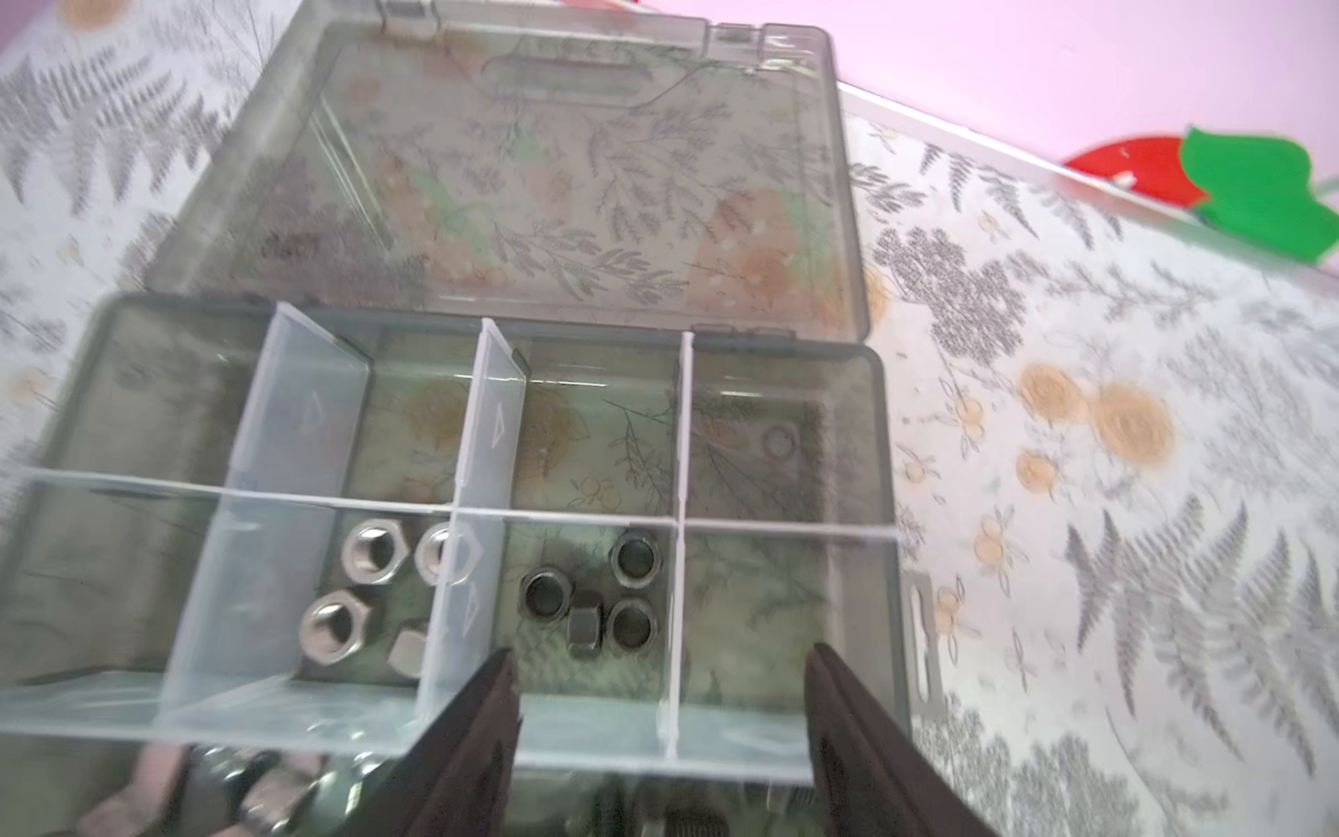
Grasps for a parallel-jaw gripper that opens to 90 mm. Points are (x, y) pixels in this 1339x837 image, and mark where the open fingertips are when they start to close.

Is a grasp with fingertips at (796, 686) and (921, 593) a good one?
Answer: Yes

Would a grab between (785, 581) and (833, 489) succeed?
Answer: Yes

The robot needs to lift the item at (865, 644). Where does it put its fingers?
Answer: [[746, 571], [925, 564]]

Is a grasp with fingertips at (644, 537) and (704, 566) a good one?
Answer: Yes

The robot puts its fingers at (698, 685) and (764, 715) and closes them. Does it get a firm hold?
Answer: No

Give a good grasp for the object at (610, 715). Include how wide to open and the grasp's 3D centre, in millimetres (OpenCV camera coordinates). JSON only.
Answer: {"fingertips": [[635, 537], [714, 579]], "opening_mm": 33, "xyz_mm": [5, 53, 179]}

